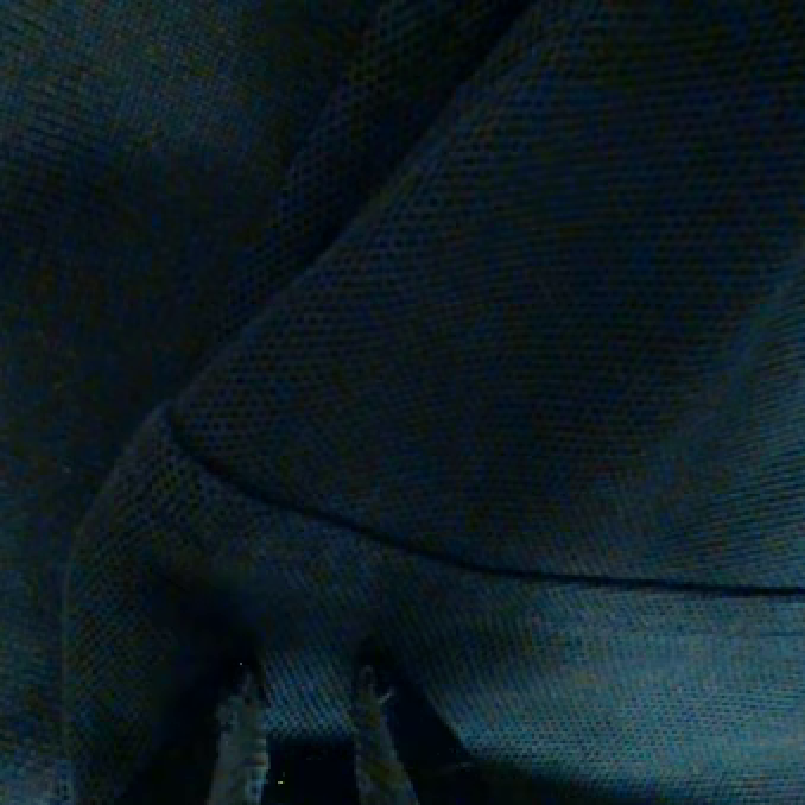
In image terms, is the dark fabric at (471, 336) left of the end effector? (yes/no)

No

